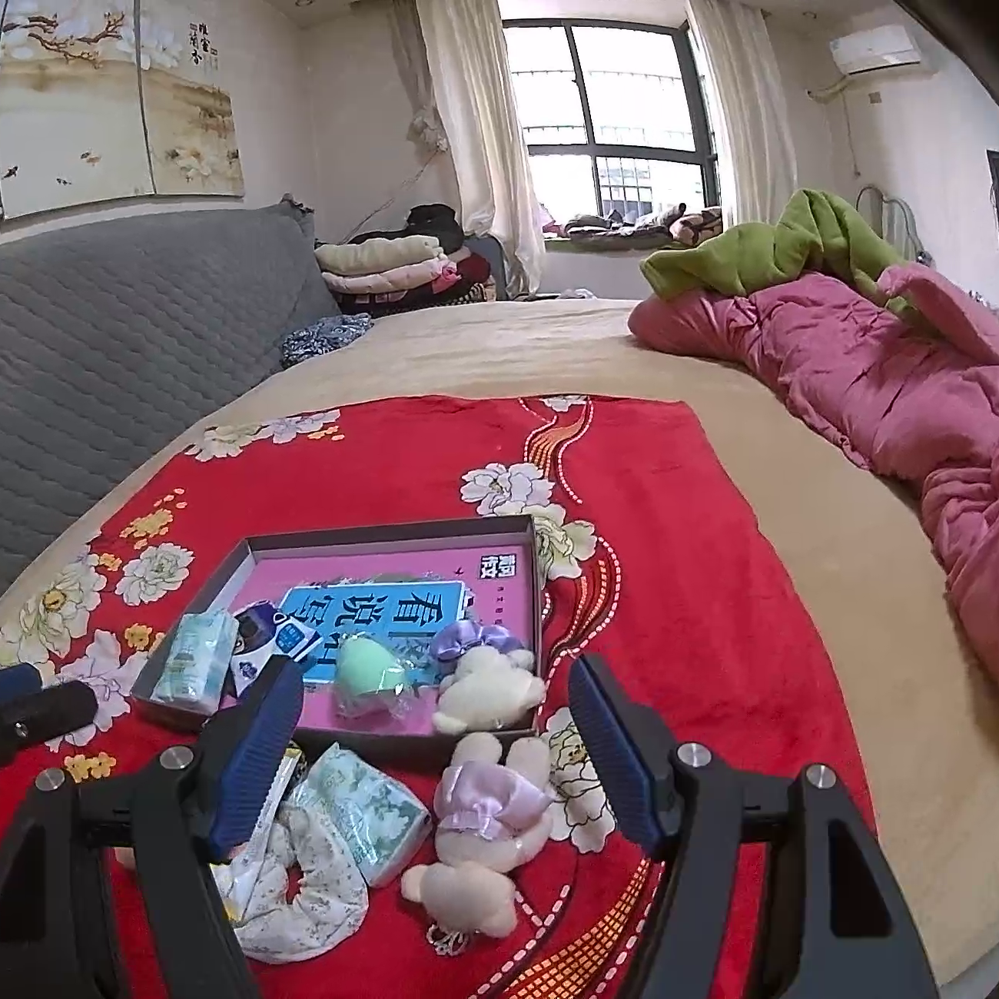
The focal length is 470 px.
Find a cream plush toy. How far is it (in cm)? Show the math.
Pixel: (492, 688)
Endpoints: (439, 693), (541, 679)
Apparent span = √((541 − 439)² + (693 − 679)²) = 103 px
True span ≈ 5.7 cm
Depth = focal length × true span ÷ apparent span = 470 × 5.7 ÷ 103 = 26.0 cm
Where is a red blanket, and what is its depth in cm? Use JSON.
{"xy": [667, 581], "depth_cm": 35.1}
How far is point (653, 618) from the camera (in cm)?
32.5
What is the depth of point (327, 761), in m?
0.244
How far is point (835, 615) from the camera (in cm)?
28.8
